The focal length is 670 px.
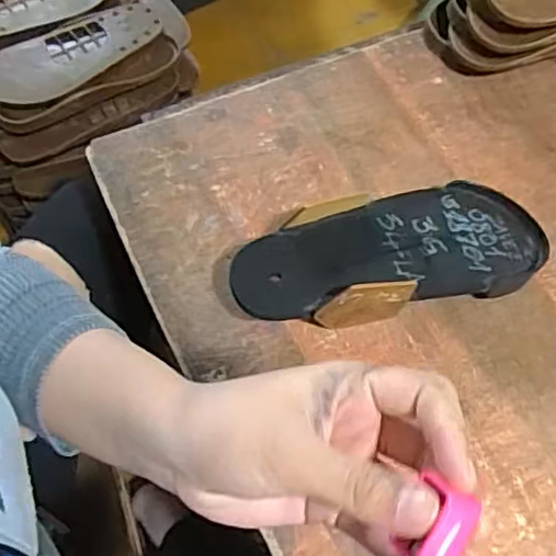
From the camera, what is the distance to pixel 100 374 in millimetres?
323

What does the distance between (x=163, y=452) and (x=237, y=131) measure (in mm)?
374

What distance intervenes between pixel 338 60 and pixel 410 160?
5.22 inches

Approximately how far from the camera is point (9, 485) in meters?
0.310

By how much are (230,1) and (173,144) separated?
0.924 metres

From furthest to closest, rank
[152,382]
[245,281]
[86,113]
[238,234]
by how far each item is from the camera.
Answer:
[86,113]
[238,234]
[245,281]
[152,382]

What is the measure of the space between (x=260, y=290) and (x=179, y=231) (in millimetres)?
101

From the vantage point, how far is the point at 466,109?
61.4cm

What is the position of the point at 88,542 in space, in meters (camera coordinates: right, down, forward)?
(-0.198, 0.275, 0.713)

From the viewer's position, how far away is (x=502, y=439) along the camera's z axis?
1.588 feet

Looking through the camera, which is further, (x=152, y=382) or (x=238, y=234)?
(x=238, y=234)

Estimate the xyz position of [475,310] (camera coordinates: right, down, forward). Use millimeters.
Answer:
(153, 25, 525)

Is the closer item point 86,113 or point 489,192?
point 489,192

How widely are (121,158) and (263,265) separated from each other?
17.6 centimetres

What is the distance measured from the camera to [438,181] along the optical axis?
1.899 feet

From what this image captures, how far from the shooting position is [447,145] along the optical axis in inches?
23.50

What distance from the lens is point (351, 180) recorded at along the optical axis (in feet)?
1.898

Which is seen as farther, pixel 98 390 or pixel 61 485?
pixel 61 485

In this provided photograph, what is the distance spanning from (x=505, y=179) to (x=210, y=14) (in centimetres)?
96.0

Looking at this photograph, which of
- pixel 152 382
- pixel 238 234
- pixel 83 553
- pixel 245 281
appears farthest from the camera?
pixel 83 553

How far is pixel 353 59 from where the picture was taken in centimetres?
64.4

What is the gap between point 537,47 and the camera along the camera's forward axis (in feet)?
1.943

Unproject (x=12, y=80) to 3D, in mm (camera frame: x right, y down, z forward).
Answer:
(-312, -233, 782)
